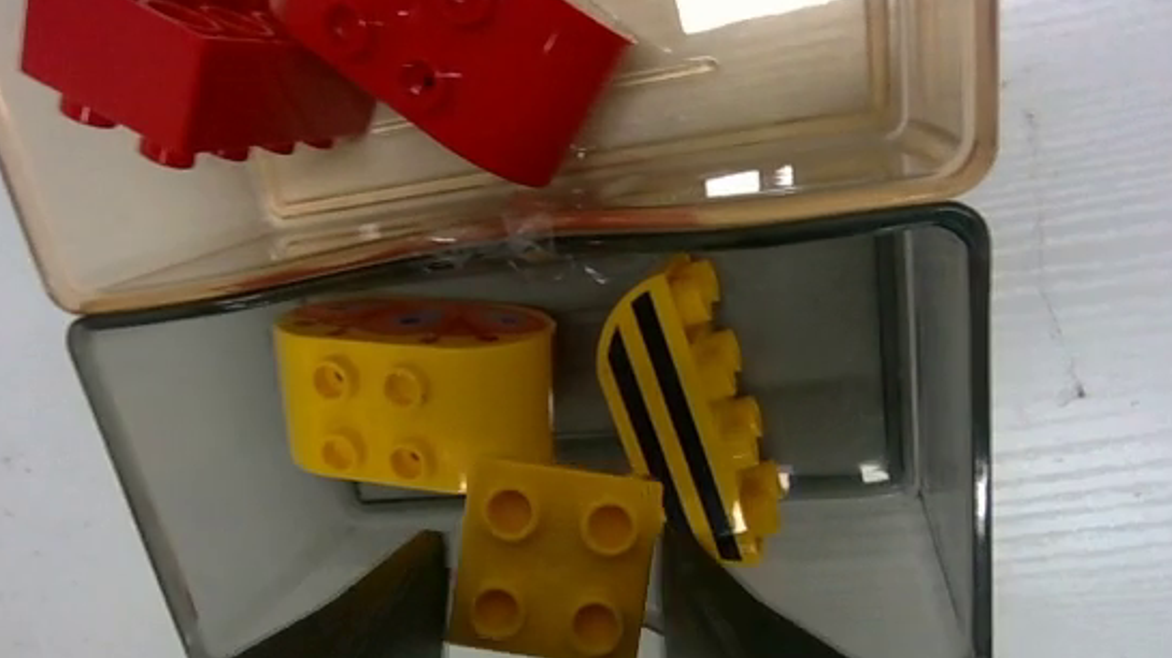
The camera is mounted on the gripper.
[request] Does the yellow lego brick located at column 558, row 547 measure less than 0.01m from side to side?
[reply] no
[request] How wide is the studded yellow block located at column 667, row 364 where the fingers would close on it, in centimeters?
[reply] 2.8cm
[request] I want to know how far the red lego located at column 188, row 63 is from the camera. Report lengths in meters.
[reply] 0.132m
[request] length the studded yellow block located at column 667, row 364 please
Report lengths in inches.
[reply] 2.4in
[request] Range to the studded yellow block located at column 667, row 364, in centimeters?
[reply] 16.4cm
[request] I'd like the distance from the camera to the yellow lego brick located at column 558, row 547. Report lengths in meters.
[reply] 0.136m
